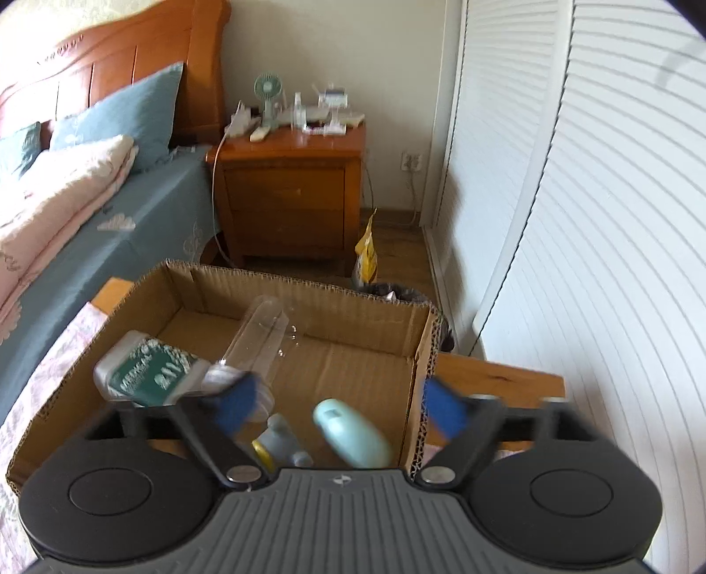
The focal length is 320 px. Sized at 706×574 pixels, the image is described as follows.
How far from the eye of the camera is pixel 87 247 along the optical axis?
0.590 m

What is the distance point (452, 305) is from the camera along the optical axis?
105.7cm

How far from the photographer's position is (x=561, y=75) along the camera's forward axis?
1.040ft

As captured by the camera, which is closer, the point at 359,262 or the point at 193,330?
the point at 193,330

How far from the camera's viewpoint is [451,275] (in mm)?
1081

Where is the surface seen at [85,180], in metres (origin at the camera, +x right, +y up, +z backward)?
(-0.699, 0.334, -0.651)

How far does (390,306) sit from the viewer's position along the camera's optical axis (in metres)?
0.246

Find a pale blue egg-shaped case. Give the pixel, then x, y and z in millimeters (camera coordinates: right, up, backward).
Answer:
(353,435), at (8, -84, -196)

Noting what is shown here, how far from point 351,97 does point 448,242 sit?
0.661 m

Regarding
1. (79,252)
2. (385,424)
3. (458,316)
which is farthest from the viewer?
(458,316)

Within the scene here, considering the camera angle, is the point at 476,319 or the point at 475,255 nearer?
the point at 476,319

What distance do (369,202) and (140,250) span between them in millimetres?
992

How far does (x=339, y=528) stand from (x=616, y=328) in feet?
1.258

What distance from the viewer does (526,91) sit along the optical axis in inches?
18.54

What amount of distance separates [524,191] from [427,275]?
74.2 centimetres

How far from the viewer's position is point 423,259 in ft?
4.275

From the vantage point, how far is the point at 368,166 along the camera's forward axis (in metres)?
1.275

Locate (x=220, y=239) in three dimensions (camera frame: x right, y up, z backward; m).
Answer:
(-0.428, 0.222, -1.103)
